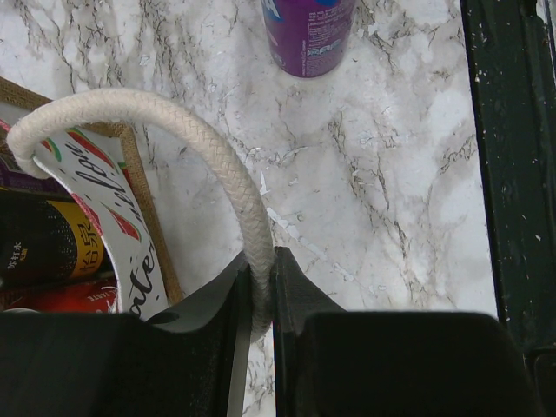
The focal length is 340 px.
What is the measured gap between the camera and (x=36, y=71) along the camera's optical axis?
12.24 inches

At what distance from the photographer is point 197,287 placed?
284 mm

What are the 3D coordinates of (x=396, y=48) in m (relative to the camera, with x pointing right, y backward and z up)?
(0.096, -0.282, 0.138)

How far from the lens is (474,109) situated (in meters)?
0.275

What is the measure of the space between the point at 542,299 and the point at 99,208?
0.313m

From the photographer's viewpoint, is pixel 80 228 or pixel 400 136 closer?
pixel 80 228

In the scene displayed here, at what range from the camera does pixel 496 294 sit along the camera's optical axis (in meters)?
0.263

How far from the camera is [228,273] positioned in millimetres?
110

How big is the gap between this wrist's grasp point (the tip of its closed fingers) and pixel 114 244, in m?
0.070

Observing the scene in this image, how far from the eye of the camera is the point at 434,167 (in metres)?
0.273

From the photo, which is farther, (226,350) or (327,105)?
(327,105)

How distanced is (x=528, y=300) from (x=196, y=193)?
27.8cm

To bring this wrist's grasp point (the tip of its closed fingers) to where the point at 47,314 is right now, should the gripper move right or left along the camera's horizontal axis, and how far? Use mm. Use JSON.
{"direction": "left", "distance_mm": 17}

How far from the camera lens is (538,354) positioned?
258 millimetres

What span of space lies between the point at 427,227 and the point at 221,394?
24.1 cm

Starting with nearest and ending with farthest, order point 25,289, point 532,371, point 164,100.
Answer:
point 164,100 → point 25,289 → point 532,371

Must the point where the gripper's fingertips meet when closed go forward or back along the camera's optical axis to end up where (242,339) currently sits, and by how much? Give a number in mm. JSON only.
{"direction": "back", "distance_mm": 48}

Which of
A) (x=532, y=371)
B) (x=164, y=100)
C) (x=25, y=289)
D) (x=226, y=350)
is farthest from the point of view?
(x=532, y=371)

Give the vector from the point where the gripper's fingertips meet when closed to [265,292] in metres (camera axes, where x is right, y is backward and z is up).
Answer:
(0.002, 0.028, -0.010)

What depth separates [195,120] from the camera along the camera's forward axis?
0.345ft

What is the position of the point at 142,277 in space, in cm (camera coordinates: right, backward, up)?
(-7.2, -17.7, -3.4)

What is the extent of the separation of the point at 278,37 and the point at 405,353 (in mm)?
245

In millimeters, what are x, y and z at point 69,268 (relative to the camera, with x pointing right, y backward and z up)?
(-122, -195, -32)

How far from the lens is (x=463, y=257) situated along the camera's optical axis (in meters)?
0.267

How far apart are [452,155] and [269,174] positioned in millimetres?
149

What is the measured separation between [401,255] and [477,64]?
0.169m
